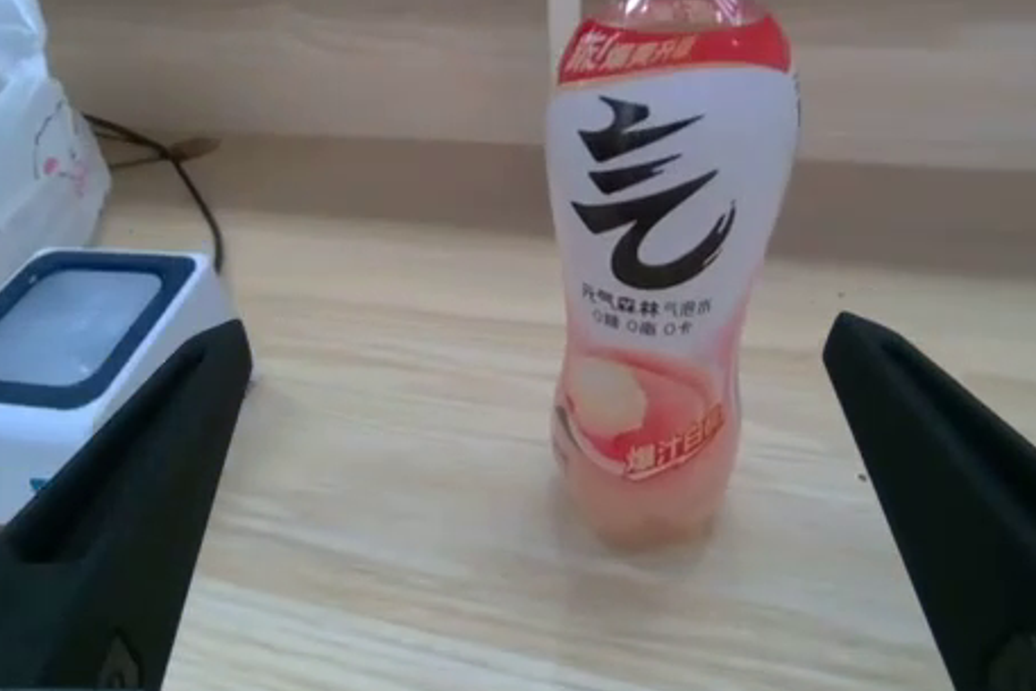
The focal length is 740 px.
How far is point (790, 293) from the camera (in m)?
0.381
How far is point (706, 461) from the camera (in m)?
0.241
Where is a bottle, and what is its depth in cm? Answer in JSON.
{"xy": [676, 98], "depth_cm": 16.4}
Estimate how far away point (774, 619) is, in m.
0.242
